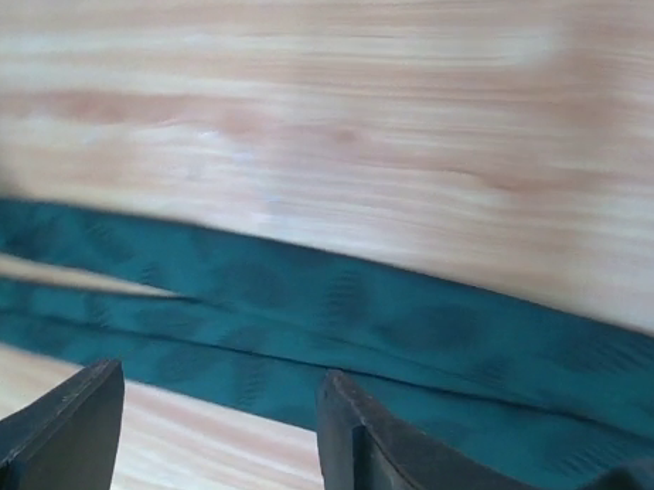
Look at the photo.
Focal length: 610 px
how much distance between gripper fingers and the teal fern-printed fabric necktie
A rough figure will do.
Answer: 12 cm
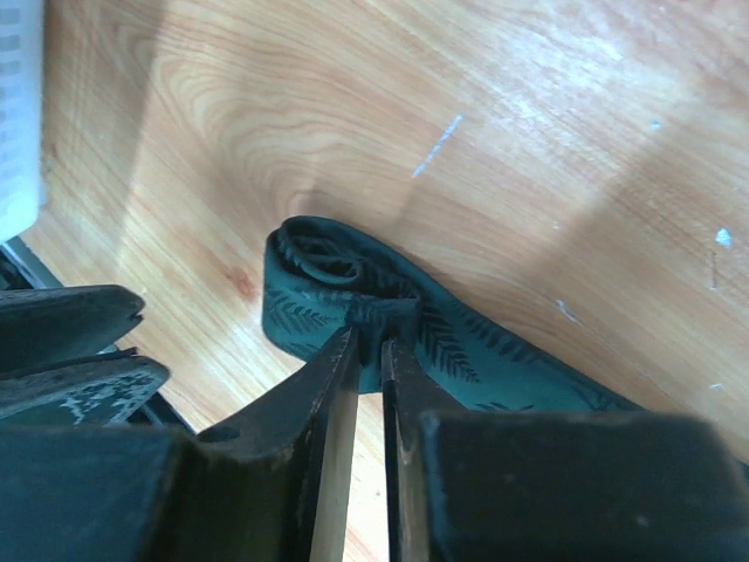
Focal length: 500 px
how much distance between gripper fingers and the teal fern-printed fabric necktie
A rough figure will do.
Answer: 2 cm
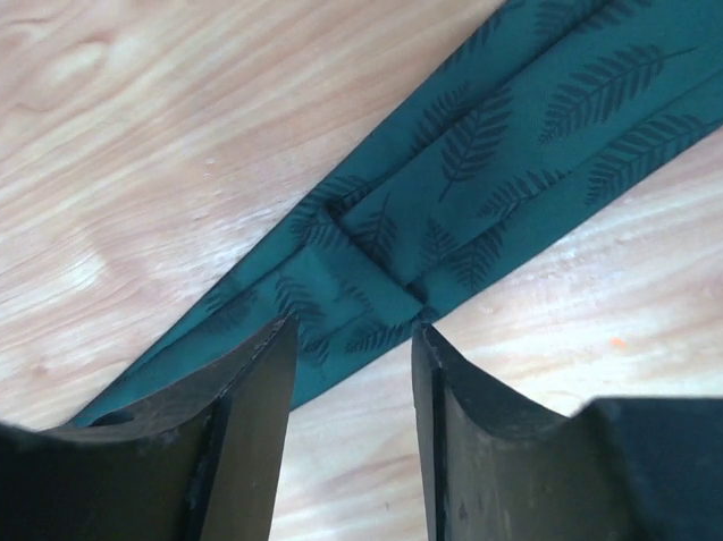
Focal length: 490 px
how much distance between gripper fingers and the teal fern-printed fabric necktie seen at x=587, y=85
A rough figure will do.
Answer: 10 cm
